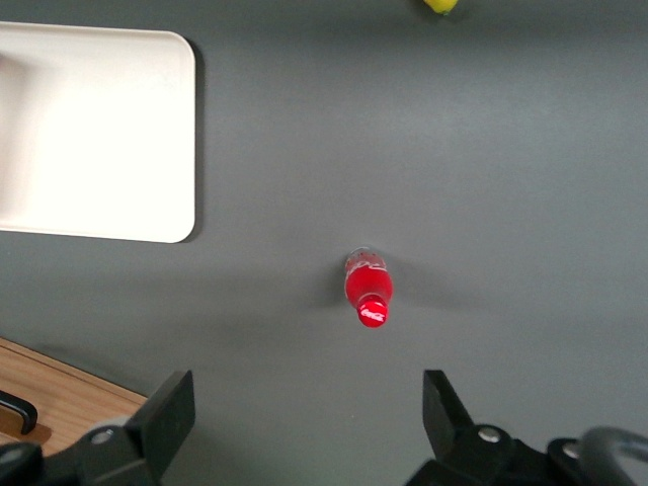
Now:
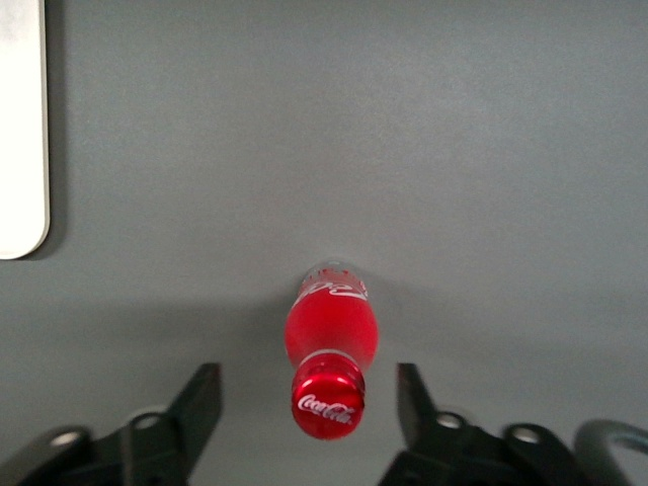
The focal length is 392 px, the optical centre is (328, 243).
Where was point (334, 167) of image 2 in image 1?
[368, 190]
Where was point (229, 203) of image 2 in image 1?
[303, 210]
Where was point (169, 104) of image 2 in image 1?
[269, 150]
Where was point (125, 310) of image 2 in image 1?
[239, 272]
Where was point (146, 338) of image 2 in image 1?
[251, 290]
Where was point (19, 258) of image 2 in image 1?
[177, 240]
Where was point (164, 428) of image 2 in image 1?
on the gripper
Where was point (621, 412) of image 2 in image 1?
[538, 342]
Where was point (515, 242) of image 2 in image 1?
[478, 238]
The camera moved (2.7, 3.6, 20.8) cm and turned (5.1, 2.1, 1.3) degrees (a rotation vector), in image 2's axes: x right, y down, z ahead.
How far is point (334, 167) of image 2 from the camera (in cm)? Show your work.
Match in image 1: (368, 190)
Lens distortion: small
Without the rotation = (368, 190) rotated by (-5.1, -2.1, -1.3) degrees = (352, 225)
Disparity in y = 225 − 167 = 58 px
Pixels from centre = 225 − 243 = -18 px
Depth = (focal length × move down − pixels from centre × move ahead) ÷ disparity = (392 × 3.6 − (-18) × 20.8) ÷ 58 = (1411.2 − (-374.4)) ÷ 58 = 1785.6 ÷ 58 = 30.8 cm
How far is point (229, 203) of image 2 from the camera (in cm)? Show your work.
Match in image 1: (303, 210)
Lens distortion: small
Without the rotation = (303, 210) rotated by (-5.1, -2.1, -1.3) degrees = (288, 246)
Disparity in x = 288 − 229 = 59 px
Pixels from centre = 288 − 328 = -40 px
Depth = (focal length × move right − pixels from centre × move ahead) ÷ disparity = (392 × 2.7 − (-40) × 20.8) ÷ 59 = (1058.4 − (-832)) ÷ 59 = 1890.4 ÷ 59 = 32.0 cm
